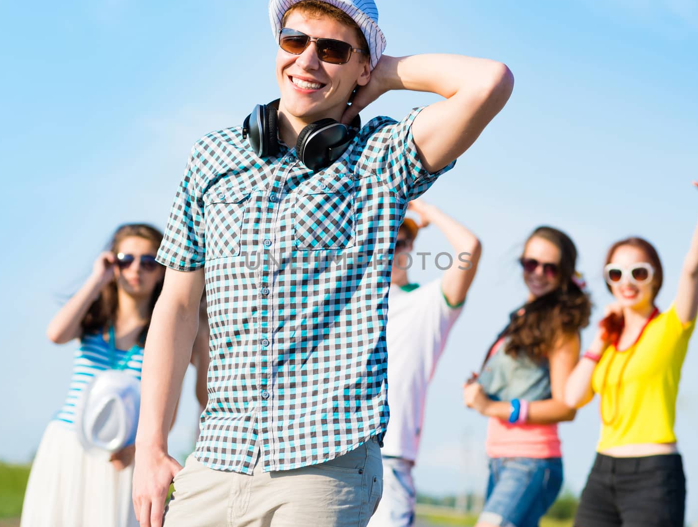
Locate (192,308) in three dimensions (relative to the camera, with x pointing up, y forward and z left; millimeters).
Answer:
(-134, 2534, 463)

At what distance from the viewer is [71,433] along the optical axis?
491 centimetres

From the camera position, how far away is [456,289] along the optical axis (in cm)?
521

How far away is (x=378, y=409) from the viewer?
7.17 ft

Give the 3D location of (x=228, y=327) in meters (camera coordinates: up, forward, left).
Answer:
(-0.17, 2.32, 0.33)

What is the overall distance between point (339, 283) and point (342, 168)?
0.35 m

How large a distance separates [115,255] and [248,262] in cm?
346

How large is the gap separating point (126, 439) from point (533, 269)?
113 inches

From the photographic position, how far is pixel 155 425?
91.9 inches

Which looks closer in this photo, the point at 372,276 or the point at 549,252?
the point at 372,276

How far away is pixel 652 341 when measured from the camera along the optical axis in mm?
5002

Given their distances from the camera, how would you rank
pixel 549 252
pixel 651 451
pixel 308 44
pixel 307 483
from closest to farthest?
pixel 307 483 < pixel 308 44 < pixel 651 451 < pixel 549 252

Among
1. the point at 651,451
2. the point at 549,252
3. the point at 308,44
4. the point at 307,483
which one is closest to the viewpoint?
the point at 307,483

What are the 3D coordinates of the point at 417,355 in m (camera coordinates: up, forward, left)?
(-0.56, 5.19, -0.42)

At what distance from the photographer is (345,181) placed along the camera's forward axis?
237cm

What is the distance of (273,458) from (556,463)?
3.51 meters

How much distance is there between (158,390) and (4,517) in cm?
1065

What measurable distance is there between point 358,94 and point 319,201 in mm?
484

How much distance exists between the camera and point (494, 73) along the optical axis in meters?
2.38

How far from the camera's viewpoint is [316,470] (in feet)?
7.05

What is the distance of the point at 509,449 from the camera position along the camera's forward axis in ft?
17.4

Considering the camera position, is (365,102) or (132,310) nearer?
(365,102)

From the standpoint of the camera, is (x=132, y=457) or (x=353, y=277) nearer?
(x=353, y=277)
